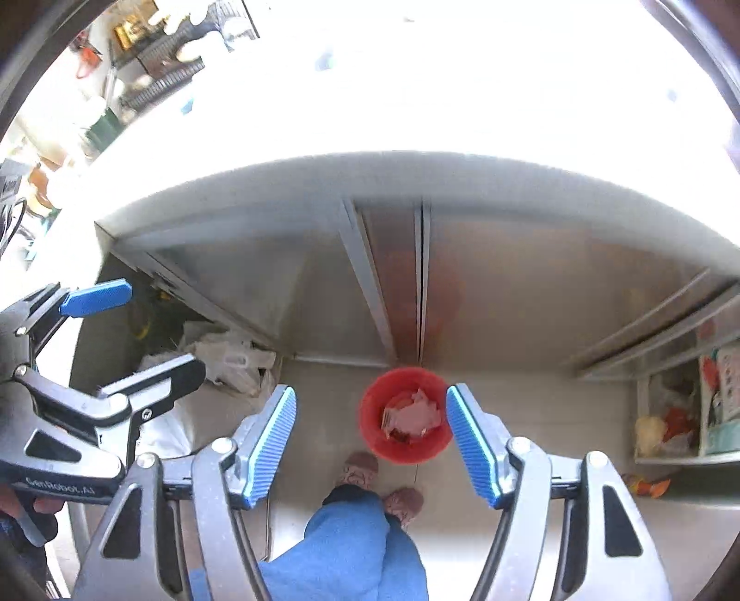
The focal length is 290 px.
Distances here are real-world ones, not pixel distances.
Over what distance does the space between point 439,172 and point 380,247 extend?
11.2cm

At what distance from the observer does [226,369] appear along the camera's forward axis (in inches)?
24.01

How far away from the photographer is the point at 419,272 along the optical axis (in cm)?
27.4

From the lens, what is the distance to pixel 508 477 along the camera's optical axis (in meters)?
0.063

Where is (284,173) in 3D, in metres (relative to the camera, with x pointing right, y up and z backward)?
(-0.052, 0.083, -0.145)

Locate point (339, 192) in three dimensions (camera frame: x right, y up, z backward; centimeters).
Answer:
(-2.0, 7.4, -15.9)

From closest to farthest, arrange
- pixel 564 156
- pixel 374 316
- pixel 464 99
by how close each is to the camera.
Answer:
1. pixel 564 156
2. pixel 464 99
3. pixel 374 316

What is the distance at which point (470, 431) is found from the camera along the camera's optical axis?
8.7 centimetres

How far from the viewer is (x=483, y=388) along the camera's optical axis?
0.734 m

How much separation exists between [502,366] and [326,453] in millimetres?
541

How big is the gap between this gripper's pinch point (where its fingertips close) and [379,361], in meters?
0.611

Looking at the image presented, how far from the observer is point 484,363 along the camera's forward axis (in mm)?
624

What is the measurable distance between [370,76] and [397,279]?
0.201m

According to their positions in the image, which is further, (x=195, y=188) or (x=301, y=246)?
(x=301, y=246)

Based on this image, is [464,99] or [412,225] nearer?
[464,99]

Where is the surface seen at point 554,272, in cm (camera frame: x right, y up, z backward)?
(17.6, 4.0, -22.9)

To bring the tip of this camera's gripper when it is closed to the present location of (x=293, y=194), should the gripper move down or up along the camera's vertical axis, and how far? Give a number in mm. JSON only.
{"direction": "up", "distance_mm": 113}

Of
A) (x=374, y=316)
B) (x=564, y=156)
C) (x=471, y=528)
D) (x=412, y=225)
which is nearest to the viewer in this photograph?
(x=564, y=156)

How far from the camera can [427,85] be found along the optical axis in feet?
0.500

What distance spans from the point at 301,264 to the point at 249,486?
231mm

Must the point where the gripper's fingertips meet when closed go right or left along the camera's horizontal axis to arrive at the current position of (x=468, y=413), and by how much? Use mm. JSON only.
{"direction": "right", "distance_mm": 34}

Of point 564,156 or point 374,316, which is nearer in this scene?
point 564,156

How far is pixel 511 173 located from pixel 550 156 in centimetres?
2.6

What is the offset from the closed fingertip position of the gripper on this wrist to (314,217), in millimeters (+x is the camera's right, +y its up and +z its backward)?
(-42, 105, -58)

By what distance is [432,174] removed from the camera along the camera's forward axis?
13.6 cm

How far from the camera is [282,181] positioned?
15.2cm

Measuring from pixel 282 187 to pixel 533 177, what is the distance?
14.8 cm
